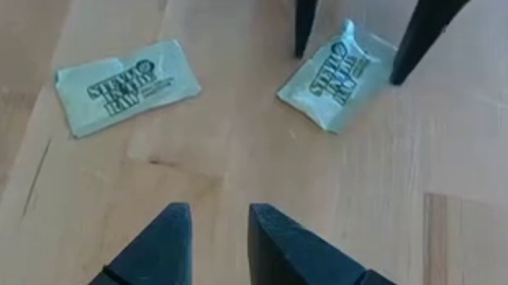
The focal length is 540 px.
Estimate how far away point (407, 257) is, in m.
0.220
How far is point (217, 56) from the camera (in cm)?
25.6
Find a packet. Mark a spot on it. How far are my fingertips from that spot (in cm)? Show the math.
Where the fingertips would meet: pixel (231, 232), depth ≈ 10.9 cm
Packet: pixel (112, 87), depth ≈ 24.5 cm
Forward = object depth - fingertip depth = 24.5 - 10.9 = 13.6 cm
Right of the fingertips ≈ -4.1 cm
Down from the fingertips ≈ -4.3 cm
Total distance = sqrt(forward^2 + right^2 + down^2) = sqrt(13.6^2 + (-4.1)^2 + (-4.3)^2) = 14.8 cm
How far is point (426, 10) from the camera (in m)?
0.232
